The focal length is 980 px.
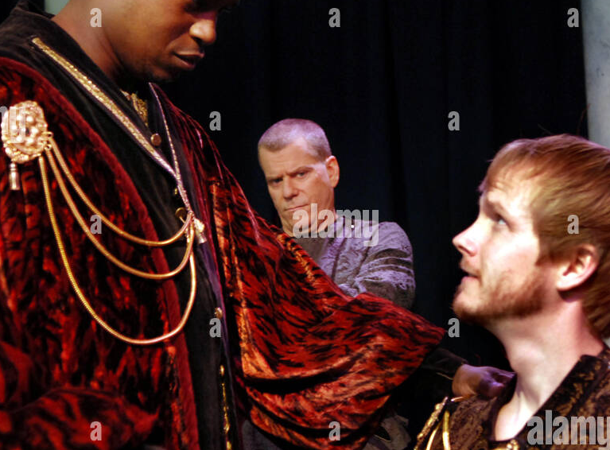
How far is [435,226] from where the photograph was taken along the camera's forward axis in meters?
3.00

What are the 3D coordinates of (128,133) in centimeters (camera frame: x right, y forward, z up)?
(-26, 147, 13)

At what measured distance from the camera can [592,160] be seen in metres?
1.43

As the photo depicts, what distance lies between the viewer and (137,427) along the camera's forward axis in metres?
1.19

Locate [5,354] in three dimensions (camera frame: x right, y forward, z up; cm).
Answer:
(-36, 118, -15)

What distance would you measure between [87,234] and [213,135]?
189 cm

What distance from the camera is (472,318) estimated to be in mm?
1470

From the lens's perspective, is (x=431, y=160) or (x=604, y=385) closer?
(x=604, y=385)

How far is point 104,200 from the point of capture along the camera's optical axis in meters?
1.38

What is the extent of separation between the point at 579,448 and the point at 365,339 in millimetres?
444

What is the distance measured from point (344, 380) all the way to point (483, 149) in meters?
1.52

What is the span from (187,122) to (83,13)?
294 millimetres

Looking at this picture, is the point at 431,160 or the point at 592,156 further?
the point at 431,160

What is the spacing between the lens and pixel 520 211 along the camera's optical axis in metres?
1.45

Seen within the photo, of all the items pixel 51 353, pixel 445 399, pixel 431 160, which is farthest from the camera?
pixel 431 160

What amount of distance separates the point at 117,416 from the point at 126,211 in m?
0.33

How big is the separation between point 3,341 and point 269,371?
0.52 metres

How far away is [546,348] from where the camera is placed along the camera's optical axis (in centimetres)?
145

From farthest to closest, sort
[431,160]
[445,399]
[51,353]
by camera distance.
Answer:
[431,160]
[445,399]
[51,353]

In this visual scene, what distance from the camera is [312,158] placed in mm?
2813

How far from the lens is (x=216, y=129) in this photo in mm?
3155

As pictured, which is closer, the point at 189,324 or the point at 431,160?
the point at 189,324

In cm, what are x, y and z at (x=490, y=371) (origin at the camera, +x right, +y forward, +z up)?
(31, 161, -24)
